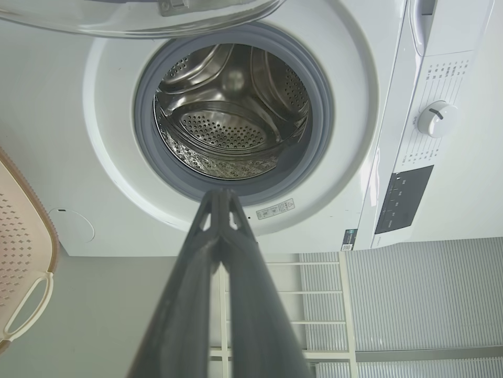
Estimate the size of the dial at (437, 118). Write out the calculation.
Actual size ≈ 5.6 cm
Endpoints: (430, 136), (445, 102)
Size in pixels = √((445 − 430)² + (136 − 102)²) = 37 px
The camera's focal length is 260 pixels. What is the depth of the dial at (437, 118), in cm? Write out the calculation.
Distance from the camera = focal length × actual size / size in pixels = 260 × 5.6 / 37 = 39.4 cm
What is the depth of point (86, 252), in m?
0.66
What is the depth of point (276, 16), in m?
0.36
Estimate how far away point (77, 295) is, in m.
0.73
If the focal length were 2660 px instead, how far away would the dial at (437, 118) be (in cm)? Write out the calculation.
Distance from the camera = focal length × actual size / size in pixels = 2660 × 5.6 / 37 = 402.6 cm
